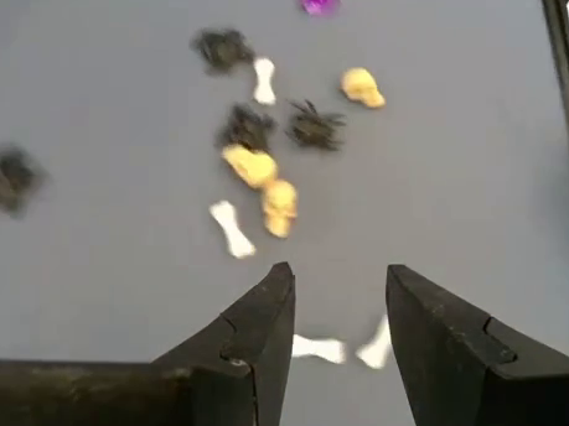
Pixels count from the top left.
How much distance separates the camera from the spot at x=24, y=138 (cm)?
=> Seen from the camera, the spot at x=24, y=138 lies at a depth of 17.5 cm.
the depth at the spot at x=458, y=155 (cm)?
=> In camera coordinates, the spot at x=458, y=155 has a depth of 22.8 cm.
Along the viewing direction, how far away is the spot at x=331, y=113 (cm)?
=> Looking through the camera, the spot at x=331, y=113 is about 21.7 cm away.
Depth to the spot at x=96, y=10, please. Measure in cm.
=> The camera depth at the spot at x=96, y=10 is 20.4 cm.
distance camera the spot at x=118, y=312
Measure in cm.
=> The spot at x=118, y=312 is at a depth of 16.1 cm.
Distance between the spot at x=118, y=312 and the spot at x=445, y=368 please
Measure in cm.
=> The straight-line distance between the spot at x=118, y=312 and the spot at x=445, y=368 is 13.3 cm.
